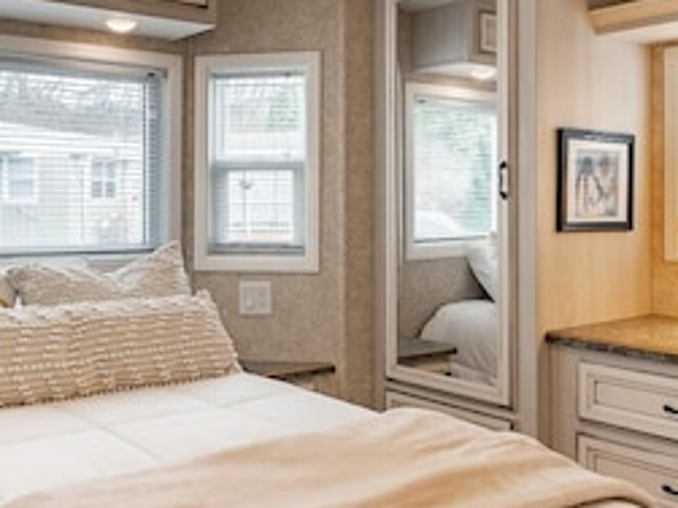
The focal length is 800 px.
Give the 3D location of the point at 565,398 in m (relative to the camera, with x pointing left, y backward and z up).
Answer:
(-0.79, -3.05, -0.51)

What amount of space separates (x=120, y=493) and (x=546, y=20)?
7.59ft

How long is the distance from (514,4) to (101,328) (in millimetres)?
1905

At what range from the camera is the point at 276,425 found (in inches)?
83.8

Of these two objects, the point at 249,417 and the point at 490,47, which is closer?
the point at 249,417

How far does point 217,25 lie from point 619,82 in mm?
1682

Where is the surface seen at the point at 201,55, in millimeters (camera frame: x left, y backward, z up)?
(626, -3485, 890)

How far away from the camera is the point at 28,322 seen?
2.32m

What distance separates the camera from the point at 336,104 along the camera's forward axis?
346 cm

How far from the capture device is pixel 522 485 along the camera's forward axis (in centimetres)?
170

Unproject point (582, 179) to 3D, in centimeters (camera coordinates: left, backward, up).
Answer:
(-90, -317, 29)

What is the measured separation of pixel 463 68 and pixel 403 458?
192 cm

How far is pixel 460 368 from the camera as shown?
10.9 feet

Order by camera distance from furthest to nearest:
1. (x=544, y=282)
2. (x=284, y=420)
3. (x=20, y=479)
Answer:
(x=544, y=282) > (x=284, y=420) > (x=20, y=479)

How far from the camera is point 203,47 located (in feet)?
11.4

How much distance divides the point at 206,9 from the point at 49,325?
4.78 feet

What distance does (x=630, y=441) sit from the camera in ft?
9.46

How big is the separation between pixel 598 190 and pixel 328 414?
1.58m

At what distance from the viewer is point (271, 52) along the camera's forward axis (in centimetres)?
348

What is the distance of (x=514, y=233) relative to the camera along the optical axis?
3114 millimetres

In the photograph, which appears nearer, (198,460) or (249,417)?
(198,460)

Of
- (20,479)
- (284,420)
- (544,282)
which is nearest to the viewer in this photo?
(20,479)

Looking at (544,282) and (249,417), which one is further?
(544,282)
